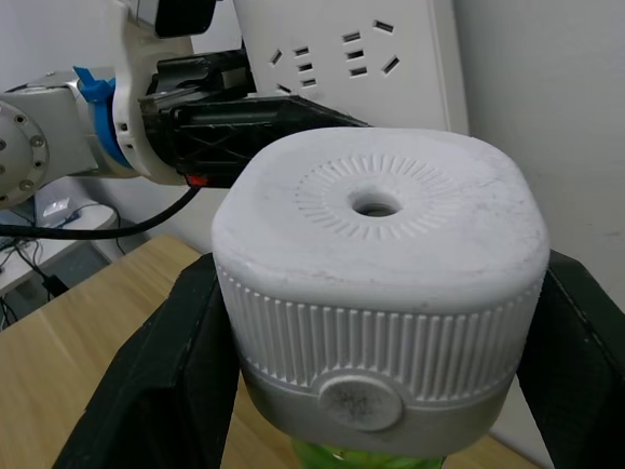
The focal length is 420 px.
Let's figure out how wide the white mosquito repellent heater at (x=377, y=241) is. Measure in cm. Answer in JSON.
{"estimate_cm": 5.1}
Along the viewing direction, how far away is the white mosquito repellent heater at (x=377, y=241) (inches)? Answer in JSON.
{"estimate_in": 2.6}
